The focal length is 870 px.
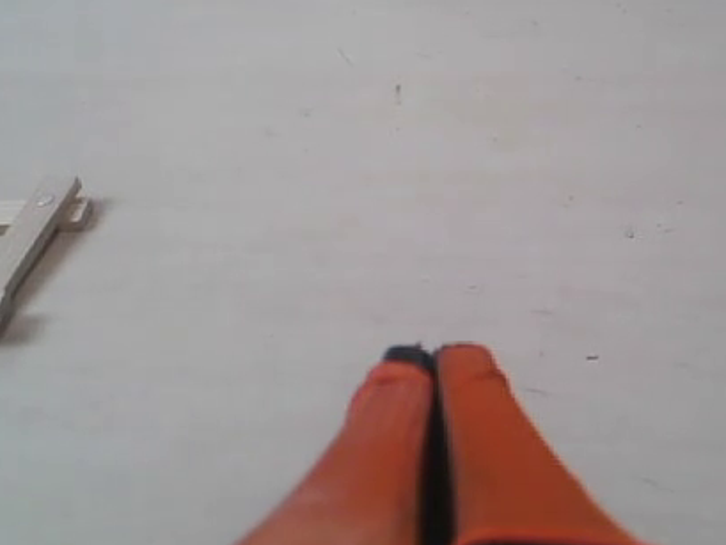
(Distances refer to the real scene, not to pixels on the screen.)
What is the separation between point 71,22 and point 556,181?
0.40 m

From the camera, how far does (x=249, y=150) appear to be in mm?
490

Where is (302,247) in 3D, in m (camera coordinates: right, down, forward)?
(-0.028, -0.012, 0.420)

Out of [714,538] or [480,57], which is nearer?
[714,538]

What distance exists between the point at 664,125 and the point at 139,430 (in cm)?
30.4

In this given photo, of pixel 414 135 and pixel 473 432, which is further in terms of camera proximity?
pixel 414 135

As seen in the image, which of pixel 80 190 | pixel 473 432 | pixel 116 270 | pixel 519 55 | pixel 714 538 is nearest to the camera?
pixel 473 432

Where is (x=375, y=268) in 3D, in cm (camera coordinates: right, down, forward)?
(0.6, -0.2, 40.3)

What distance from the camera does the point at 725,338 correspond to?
0.35m

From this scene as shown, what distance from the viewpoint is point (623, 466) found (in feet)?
1.02

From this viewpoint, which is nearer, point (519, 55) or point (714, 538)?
point (714, 538)

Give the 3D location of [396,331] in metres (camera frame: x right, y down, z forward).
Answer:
(0.014, 0.024, 0.373)

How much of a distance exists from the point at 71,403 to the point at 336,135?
0.20 meters

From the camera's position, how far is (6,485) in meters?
0.34

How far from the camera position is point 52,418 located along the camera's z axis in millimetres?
363

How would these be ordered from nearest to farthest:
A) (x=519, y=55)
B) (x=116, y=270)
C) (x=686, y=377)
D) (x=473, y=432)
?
(x=473, y=432)
(x=686, y=377)
(x=116, y=270)
(x=519, y=55)

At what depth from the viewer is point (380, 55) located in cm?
55.6

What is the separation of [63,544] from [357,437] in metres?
0.26

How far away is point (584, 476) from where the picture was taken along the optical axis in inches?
12.18

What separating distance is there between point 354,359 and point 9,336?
0.15 meters

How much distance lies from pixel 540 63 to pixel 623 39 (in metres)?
0.06

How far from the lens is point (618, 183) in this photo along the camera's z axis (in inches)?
16.82

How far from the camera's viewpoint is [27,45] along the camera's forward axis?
619 mm
